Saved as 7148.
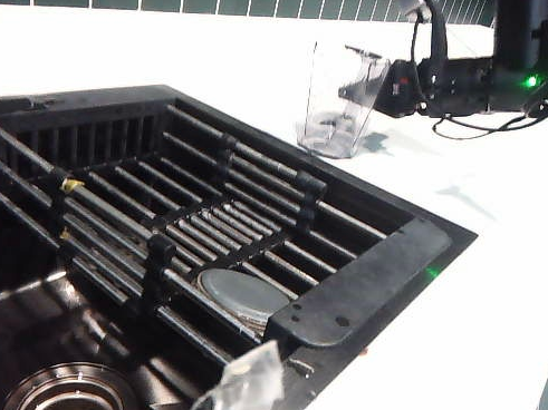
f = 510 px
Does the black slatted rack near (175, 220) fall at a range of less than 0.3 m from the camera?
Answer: No.
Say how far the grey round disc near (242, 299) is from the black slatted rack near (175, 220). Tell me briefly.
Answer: Straight line: 0.146 m.
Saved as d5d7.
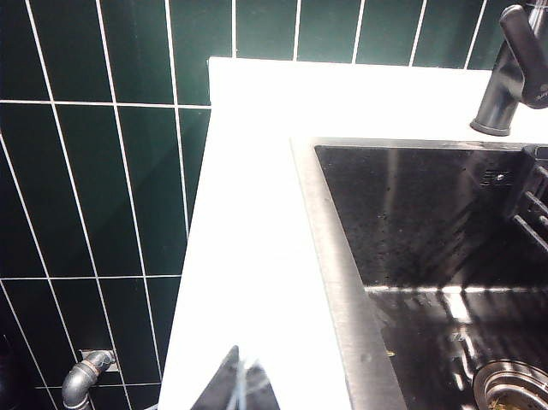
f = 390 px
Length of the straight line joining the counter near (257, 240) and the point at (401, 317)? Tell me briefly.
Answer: approx 0.301 m
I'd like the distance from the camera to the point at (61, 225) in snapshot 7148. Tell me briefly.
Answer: Somewhere near 0.388 m.
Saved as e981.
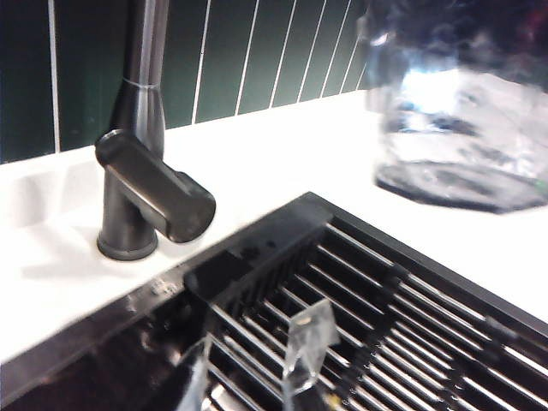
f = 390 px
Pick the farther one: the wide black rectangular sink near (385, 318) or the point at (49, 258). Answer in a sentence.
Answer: That would be the wide black rectangular sink near (385, 318).
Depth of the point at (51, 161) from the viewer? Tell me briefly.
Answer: Close to 0.314 m.
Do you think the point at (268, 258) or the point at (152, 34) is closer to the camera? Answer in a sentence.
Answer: The point at (152, 34) is the nearer one.
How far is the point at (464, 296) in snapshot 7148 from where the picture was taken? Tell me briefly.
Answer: Around 0.350 m.
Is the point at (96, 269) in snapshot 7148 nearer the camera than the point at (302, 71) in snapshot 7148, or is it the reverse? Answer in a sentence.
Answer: The point at (96, 269) in snapshot 7148 is in front.
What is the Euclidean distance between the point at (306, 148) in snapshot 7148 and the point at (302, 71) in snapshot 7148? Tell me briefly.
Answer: Straight line: 0.360 m.
